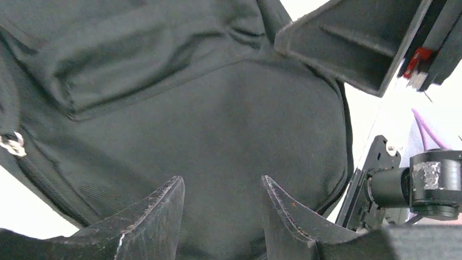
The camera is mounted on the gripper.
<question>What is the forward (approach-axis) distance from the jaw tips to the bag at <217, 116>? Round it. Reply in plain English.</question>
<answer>The approach-axis offset between the TCP and the bag at <217, 116> is 0.11 m.</answer>
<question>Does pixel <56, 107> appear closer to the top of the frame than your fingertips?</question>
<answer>Yes.</answer>
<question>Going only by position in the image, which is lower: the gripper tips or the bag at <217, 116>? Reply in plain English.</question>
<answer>In the image, the gripper tips appear lower than the bag at <217, 116>.</answer>
